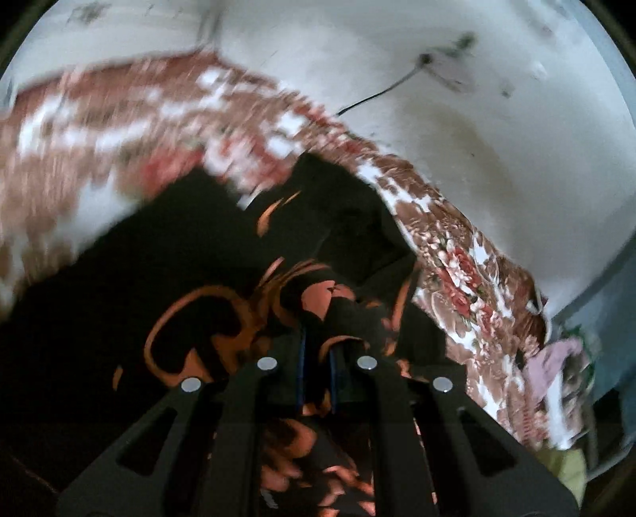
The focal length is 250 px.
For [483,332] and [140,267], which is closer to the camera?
[140,267]

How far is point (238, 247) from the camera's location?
0.219m

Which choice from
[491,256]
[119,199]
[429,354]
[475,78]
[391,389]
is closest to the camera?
[391,389]

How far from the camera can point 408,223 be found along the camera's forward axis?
1.972ft

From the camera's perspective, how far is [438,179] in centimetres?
73.8

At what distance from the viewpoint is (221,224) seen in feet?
0.728

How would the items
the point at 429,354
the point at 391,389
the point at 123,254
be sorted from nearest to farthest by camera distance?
1. the point at 391,389
2. the point at 123,254
3. the point at 429,354

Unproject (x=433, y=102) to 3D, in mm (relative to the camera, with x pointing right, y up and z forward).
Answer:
(371, 500, 602)

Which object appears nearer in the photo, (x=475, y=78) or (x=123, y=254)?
(x=123, y=254)

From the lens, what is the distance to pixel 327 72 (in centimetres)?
66.2

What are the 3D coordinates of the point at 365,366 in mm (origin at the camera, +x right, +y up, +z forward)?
(15, -35, 73)

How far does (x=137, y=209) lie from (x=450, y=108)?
845mm

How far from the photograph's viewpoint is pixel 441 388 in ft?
0.198

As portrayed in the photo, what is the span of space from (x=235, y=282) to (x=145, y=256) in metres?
0.082

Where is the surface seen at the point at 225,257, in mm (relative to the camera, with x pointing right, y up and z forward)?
(-82, 1, 205)

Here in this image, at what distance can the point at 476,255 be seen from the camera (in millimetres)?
694

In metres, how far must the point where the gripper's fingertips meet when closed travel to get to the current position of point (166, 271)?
0.131

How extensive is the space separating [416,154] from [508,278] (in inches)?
22.94

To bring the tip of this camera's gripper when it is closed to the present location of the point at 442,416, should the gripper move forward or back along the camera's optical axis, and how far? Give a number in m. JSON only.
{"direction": "back", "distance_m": 0.080}

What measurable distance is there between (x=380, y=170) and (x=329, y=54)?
46.5 cm

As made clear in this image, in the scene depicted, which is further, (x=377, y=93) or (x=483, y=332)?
(x=377, y=93)

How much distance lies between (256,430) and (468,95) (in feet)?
2.938

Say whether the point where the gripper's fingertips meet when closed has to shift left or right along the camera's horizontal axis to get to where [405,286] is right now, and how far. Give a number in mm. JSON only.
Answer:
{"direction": "right", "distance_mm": 105}

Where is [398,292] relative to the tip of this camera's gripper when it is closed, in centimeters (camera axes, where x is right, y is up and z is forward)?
(9.5, -0.4, 14.9)

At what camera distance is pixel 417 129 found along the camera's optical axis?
675 millimetres

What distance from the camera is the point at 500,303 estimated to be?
0.644m

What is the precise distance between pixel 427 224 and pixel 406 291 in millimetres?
440
